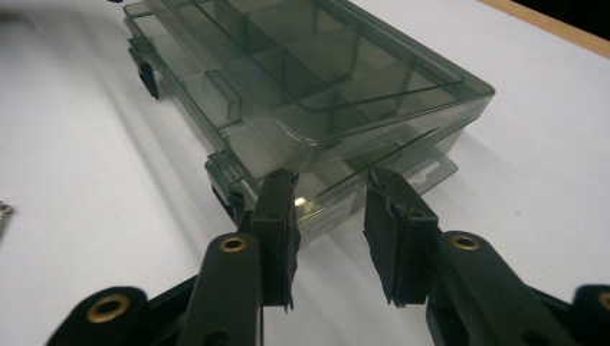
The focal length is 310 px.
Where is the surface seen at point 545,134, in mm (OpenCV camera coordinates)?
(167, -27, 213)

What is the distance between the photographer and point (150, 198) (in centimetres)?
16.3

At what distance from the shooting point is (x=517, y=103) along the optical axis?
0.768 feet

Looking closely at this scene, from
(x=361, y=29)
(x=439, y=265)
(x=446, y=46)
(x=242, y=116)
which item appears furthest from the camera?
(x=446, y=46)

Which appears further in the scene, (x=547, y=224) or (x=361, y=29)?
(x=361, y=29)

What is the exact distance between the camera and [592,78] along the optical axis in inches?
10.28

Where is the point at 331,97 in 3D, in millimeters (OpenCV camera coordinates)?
(14, -39, 157)

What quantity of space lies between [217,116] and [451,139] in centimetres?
12.1

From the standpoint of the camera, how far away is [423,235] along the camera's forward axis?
7.3 cm

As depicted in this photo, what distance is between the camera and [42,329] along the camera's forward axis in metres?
0.122

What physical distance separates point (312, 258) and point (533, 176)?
146 mm

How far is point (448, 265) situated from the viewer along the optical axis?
6.3 centimetres

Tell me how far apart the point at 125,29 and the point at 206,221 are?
0.703 ft

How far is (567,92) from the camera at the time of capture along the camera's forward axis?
24.6 cm

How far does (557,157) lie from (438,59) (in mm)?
104

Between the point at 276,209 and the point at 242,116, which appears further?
the point at 242,116

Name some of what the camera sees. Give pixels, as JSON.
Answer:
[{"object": "box", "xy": [310, 80]}]

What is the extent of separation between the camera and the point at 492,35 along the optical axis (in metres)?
0.300
